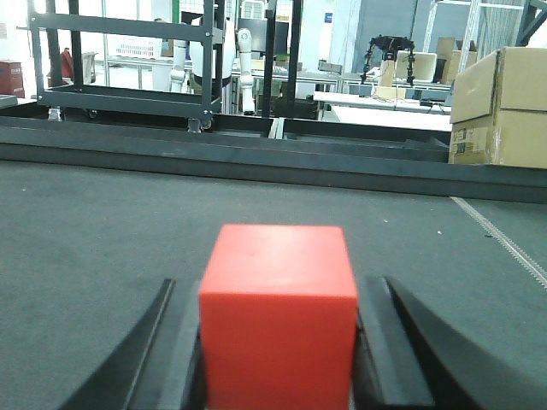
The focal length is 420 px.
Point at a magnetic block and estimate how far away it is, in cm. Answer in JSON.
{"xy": [277, 316], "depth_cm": 8.6}
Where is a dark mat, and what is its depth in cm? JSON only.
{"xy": [102, 221], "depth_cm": 72.7}
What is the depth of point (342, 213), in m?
0.84
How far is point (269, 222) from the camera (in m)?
0.78
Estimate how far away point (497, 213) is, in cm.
89.4
